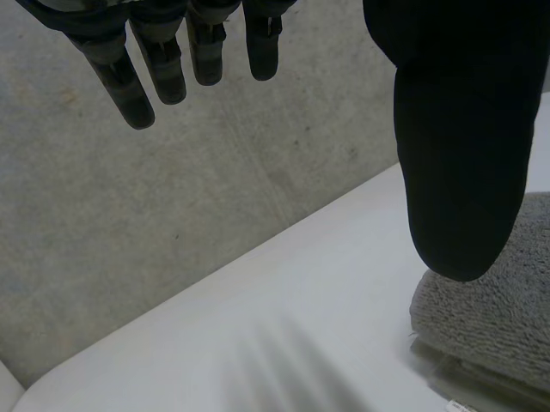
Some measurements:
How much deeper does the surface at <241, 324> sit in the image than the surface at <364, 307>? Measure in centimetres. ~9.8 cm
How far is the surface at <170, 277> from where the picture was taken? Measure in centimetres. ~66.7 cm
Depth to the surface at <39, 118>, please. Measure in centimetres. ~57.6 cm
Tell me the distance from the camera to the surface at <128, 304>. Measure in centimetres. ~64.8 cm
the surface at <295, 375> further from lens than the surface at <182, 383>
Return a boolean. False
